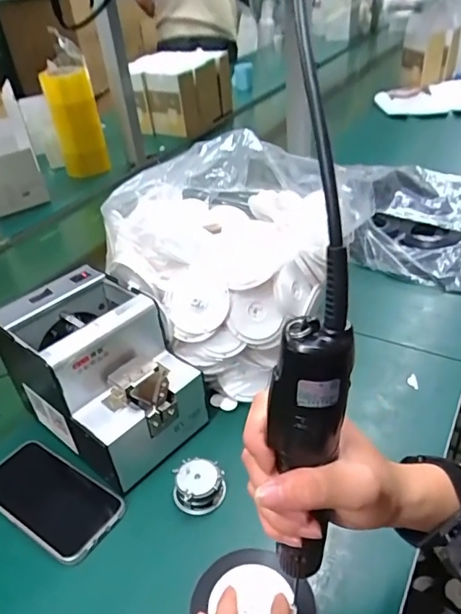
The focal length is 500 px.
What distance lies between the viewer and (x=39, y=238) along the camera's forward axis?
3.349 feet

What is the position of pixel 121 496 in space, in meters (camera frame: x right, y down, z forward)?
(-0.106, 0.184, 0.474)

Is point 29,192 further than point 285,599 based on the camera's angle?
Yes

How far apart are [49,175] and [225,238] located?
836mm

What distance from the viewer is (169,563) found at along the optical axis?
0.430 m

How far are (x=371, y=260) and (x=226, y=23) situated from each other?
5.592 ft

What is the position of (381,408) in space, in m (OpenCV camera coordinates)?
(0.171, 0.115, 0.555)

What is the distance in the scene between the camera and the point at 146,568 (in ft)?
1.394

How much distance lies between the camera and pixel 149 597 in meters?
0.407

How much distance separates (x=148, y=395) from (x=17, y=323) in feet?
0.482

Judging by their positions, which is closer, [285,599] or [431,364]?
[285,599]

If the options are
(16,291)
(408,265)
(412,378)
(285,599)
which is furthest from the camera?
(16,291)

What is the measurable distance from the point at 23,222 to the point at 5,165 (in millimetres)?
119

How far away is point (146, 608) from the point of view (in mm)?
399

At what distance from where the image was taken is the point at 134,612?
1.297 ft

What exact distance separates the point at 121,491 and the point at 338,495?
27.7cm

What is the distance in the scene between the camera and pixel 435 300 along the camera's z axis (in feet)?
2.359

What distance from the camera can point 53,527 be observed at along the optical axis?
450 millimetres

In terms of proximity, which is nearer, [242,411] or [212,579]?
[212,579]

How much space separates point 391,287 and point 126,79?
80.3 cm

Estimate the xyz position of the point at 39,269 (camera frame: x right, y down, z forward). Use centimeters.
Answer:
(-39.2, -7.7, 103.4)

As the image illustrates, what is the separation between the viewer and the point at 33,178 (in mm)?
1066

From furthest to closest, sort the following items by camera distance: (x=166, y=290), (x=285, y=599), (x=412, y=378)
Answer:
1. (x=412, y=378)
2. (x=166, y=290)
3. (x=285, y=599)
